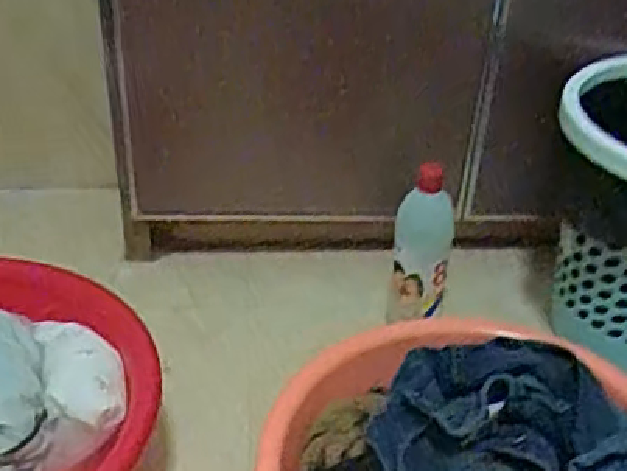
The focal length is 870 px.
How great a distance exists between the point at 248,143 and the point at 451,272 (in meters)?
0.353

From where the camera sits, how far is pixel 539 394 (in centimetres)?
67.1

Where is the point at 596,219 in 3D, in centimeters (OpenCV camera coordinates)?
(26.7, -1.5, 80.9)

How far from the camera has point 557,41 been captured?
890 millimetres

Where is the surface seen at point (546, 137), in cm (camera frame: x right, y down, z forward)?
(26.2, -11.0, 97.3)

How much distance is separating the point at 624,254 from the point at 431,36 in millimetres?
274

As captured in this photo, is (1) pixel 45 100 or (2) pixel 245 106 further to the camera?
(1) pixel 45 100

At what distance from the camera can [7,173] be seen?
1.130m

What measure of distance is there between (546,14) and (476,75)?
9.0cm

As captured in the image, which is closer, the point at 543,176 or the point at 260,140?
the point at 260,140

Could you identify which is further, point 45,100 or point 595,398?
point 45,100

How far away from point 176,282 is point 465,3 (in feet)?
1.574

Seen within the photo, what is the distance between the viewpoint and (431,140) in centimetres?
96.3

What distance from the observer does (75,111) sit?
995 millimetres

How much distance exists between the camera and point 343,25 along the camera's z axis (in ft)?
2.414

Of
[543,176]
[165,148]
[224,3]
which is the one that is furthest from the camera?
[543,176]

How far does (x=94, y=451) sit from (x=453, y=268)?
0.549 m

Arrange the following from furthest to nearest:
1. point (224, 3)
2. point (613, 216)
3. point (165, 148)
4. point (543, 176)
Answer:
point (543, 176) > point (165, 148) > point (613, 216) > point (224, 3)

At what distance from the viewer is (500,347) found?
2.294ft

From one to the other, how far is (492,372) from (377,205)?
1.235 feet

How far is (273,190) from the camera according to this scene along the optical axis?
973 mm

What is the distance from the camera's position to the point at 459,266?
1.101 meters

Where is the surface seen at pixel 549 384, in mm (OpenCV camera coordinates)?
(188, 118, 676)
